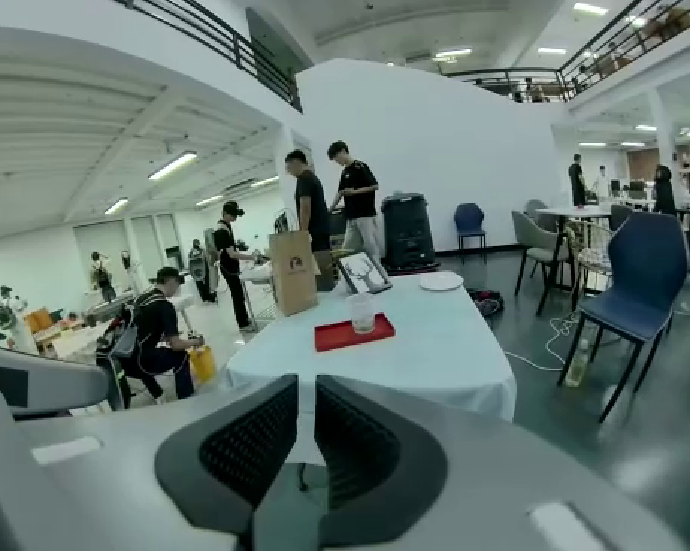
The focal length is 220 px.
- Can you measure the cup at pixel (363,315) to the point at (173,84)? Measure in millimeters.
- That's roughly 2314 millimeters.
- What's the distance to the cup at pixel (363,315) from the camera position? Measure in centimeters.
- 54.4 centimeters from the camera.
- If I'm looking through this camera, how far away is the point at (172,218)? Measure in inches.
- The depth is 166.2 inches.
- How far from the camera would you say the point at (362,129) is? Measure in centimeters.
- Roughly 308.0 centimeters from the viewpoint.
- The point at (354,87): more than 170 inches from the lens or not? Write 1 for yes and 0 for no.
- 0
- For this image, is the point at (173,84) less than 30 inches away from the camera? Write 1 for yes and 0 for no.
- 0
